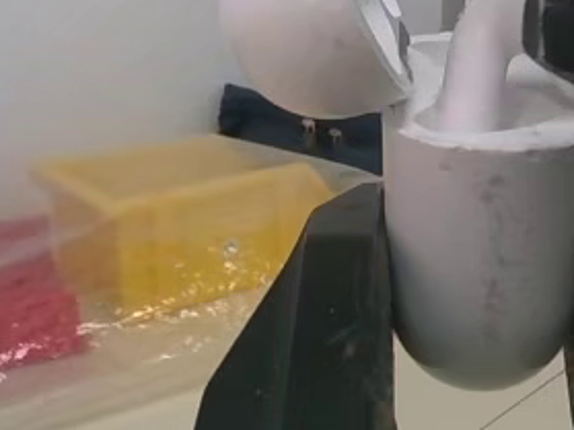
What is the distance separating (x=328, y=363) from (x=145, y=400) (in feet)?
1.19

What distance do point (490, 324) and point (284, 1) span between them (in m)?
0.04

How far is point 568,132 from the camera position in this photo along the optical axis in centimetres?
6.9

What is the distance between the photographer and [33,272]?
1.597ft

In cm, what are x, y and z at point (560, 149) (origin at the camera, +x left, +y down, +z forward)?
(-2.4, -0.6, 6.7)

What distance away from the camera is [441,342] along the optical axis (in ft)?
0.25

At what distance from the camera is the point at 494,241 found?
0.07 m

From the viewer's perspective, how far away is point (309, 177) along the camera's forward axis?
552mm

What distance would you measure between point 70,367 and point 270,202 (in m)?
0.16

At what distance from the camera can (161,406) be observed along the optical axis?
1.339 feet

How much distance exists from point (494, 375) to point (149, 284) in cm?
41.7

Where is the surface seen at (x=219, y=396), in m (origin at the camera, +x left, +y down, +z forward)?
(0.005, 0.014, 0.068)

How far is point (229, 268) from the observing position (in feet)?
1.67

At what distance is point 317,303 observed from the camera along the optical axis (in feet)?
0.23

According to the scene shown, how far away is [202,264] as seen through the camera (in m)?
0.50

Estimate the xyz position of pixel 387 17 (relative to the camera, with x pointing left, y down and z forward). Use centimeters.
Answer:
(-1.0, -1.9, 7.5)
